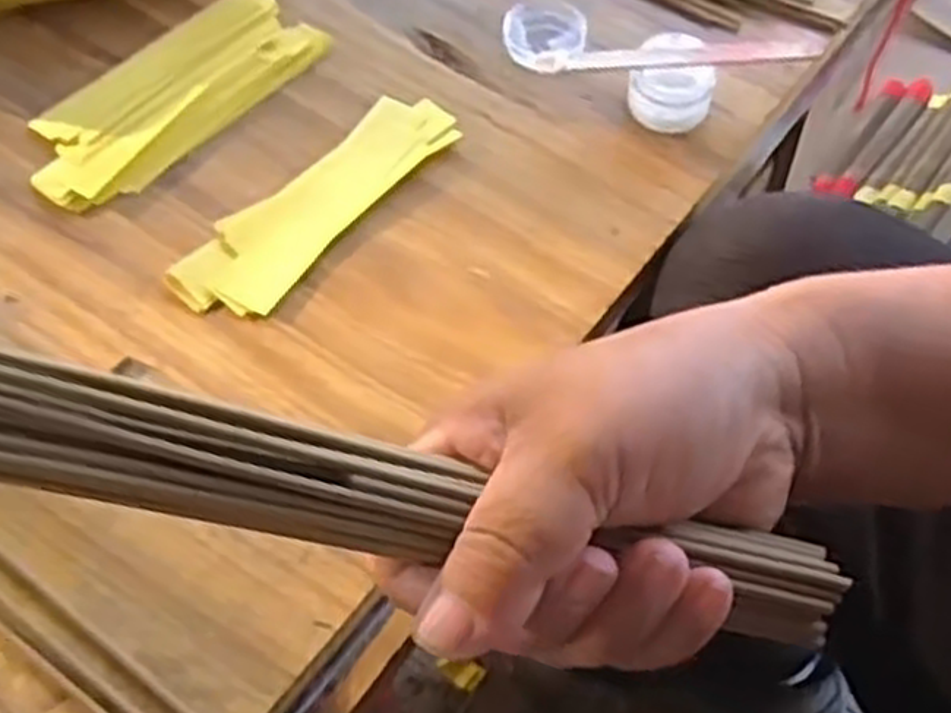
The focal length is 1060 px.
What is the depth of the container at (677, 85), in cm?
46.8
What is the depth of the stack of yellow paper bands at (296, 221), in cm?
44.3
